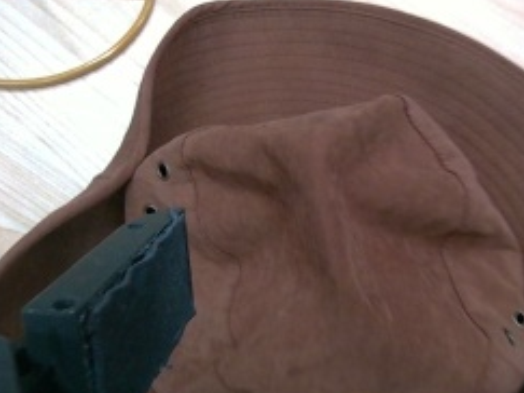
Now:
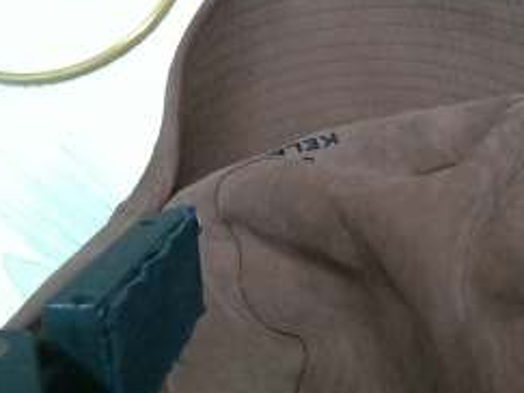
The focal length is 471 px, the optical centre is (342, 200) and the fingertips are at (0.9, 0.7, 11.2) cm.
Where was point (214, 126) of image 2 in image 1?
[171, 124]
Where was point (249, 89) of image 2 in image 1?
[200, 97]
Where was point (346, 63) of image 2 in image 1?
[275, 82]
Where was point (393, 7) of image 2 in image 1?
[311, 43]
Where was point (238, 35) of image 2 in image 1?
[193, 57]
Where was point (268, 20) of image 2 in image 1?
[217, 47]
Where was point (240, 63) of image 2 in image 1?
[194, 78]
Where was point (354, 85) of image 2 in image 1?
[281, 98]
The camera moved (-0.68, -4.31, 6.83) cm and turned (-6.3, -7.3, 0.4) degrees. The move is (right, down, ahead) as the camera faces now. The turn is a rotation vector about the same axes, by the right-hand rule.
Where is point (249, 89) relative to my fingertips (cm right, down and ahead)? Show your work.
Match in image 1: (200, 97)
Lens distortion: small
With the camera's turn undone = (200, 97) rotated by (6.3, 7.3, -0.4) degrees = (259, 46)
Parallax in y = 46 - 89 = -43 px
Pixels from centre = 46 - 200 = -154 px
Depth = (focal length * move down - pixels from centre * move ahead) / parallax = (471 * (-4.31) - (-154) * 6.83) / (-43) = (-2030.01 - (-1051.82)) / (-43) = -978.19 / (-43) = 22.7 cm
Right of the camera = (x - centre x) * depth / focal length = (249 - 342) * 22.7 / 471 = -4.5 cm
Down from the camera = (y - centre y) * depth / focal length = (89 - 200) * 22.7 / 471 = -5.3 cm
Offset = (right, down, depth) - fingertips = (-4.5, -5.3, 22.7) - (0.9, 0.7, 11.2) = (-5.4, -6.0, 11.5) cm
If I closed now, would that point be between the fingertips? no
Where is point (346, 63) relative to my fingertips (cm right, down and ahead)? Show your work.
Match in image 1: (275, 82)
Lens distortion: small
With the camera's turn undone = (275, 82) rotated by (6.3, 7.3, -0.4) degrees = (333, 27)
Parallax in y = 27 - 63 = -36 px
Pixels from centre = 27 - 200 = -173 px
Depth = (focal length * move down - pixels from centre * move ahead) / parallax = (471 * (-4.31) - (-173) * 6.83) / (-36) = (-2030.01 - (-1181.59)) / (-36) = -848.42 / (-36) = 23.6 cm
Right of the camera = (x - centre x) * depth / focal length = (346 - 342) * 23.6 / 471 = 0.2 cm
Down from the camera = (y - centre y) * depth / focal length = (63 - 200) * 23.6 / 471 = -6.9 cm
Offset = (right, down, depth) - fingertips = (0.2, -6.9, 23.6) - (0.9, 0.7, 11.2) = (-0.7, -7.6, 12.4) cm
If I closed now, would that point be between the fingertips? no
